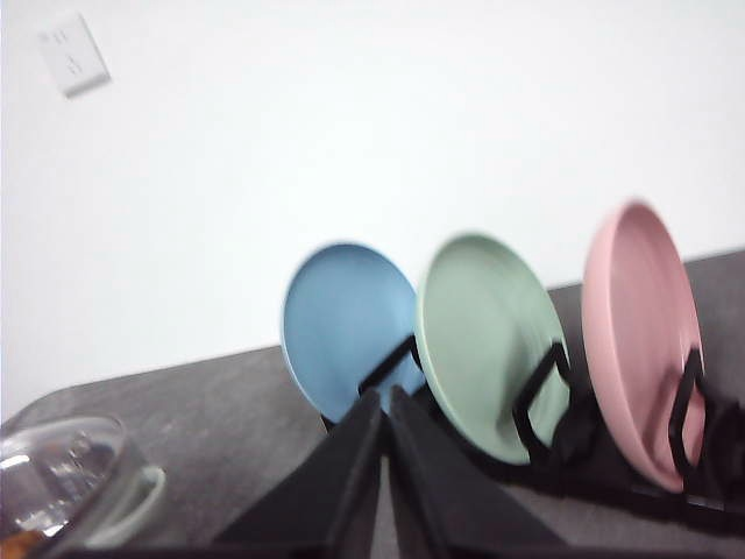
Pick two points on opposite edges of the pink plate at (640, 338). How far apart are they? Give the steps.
Real span ≈ 18.6 cm
Opposite edges: (620, 208), (667, 489)
Span in pixels = √((667 − 620)² + (489 − 208)²) = 285 px
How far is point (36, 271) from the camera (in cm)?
92.6
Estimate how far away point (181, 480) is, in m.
0.607
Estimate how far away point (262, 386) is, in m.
0.766
